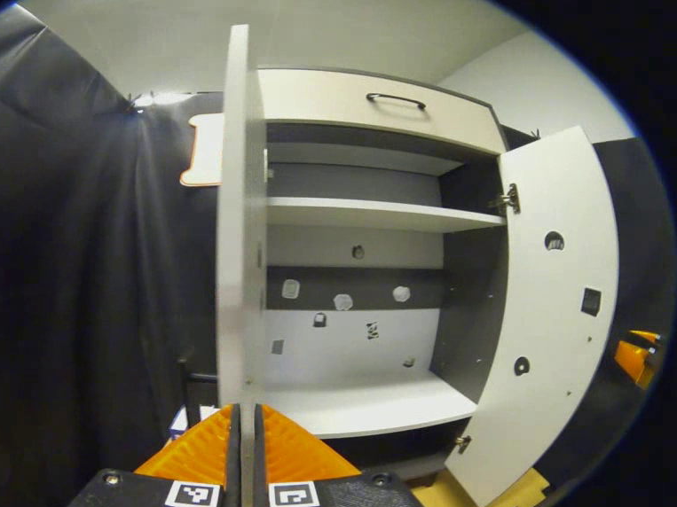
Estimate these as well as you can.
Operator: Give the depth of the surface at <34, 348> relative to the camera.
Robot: around 0.305 meters
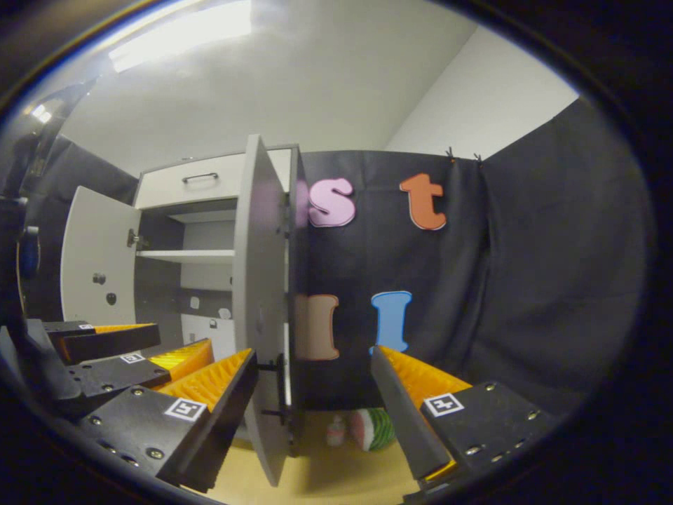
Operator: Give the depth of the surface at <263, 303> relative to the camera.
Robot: around 0.327 meters
